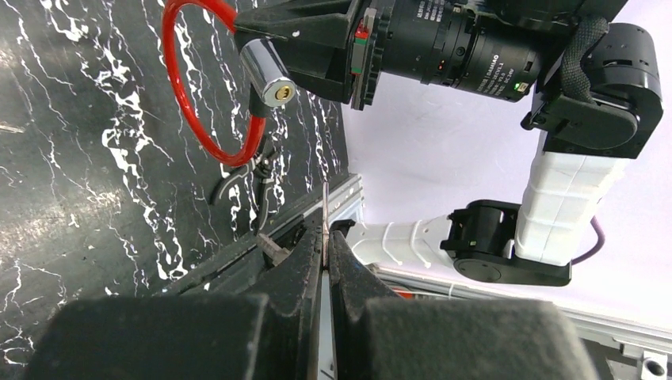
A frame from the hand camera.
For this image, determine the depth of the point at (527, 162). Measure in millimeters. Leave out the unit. 686
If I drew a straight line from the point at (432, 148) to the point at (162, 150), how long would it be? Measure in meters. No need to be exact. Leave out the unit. 0.56
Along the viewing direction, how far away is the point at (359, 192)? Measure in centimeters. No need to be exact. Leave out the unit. 92
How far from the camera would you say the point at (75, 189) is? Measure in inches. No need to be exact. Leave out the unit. 14
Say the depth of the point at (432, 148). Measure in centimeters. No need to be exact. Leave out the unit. 78
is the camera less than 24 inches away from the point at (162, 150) Yes.
